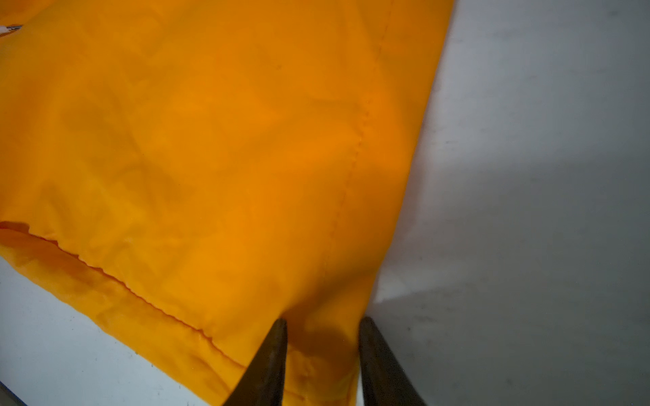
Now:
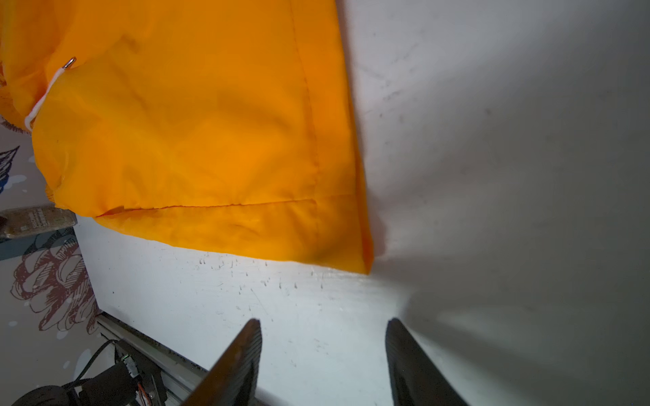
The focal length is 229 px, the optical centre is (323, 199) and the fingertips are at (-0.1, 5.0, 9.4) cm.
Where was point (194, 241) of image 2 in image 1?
[133, 342]
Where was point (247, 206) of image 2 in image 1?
[220, 352]
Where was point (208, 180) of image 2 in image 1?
[179, 287]
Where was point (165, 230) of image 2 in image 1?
[91, 304]
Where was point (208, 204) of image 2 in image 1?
[168, 311]
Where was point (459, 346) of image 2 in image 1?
out of view
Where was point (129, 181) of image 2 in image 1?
[49, 203]
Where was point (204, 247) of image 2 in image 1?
[147, 357]
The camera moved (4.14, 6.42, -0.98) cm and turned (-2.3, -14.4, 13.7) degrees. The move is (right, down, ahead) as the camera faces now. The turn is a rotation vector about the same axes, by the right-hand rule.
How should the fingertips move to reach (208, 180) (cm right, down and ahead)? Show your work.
In image 1: (179, 287)
Lens distortion: small
Corrected for the turn = (179, 287) rotated by (2.3, 14.4, -13.7) degrees = (271, 290)
Disparity in y = 290 - 180 = 110 px
Pixels from centre = 290 - 199 = 91 px
Depth = (focal length × move down - pixels from centre × move ahead) / disparity = (229 × 6.42 - 91 × (-0.98)) / 110 = (1470.18 - (-89.18)) / 110 = 1559.36 / 110 = 14.2 cm
Right of the camera = (x - centre x) × depth / focal length = (208 - 323) × 14.2 / 229 = -7.1 cm
Down from the camera = (y - centre y) × depth / focal length = (180 - 199) × 14.2 / 229 = -1.2 cm
From the fingertips = (right, down, depth) - fingertips = (-7.1, -1.2, 14.2) - (-0.1, 5.0, 9.4) = (-7.0, -6.2, 4.8) cm
If I closed now, would that point be between the fingertips? no
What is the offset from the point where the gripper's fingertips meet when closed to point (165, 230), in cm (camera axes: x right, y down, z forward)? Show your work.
In image 1: (91, 304)
Lens distortion: small
Corrected for the turn = (91, 304) rotated by (2.3, 14.4, -13.7) degrees = (211, 313)
Disparity in y = 313 - 230 = 83 px
Pixels from centre = 313 - 199 = 114 px
Depth = (focal length × move down - pixels from centre × move ahead) / disparity = (229 × 6.42 - 114 × (-0.98)) / 83 = (1470.18 - (-111.72)) / 83 = 1581.9 / 83 = 19.1 cm
Right of the camera ≈ -13.4 cm
Down from the camera ≈ 2.4 cm
From the fingertips = (right, down, depth) - fingertips = (-13.4, 2.4, 19.1) - (-0.1, 5.0, 9.4) = (-13.3, -2.6, 9.7) cm
If I closed now, would that point be between the fingertips? no
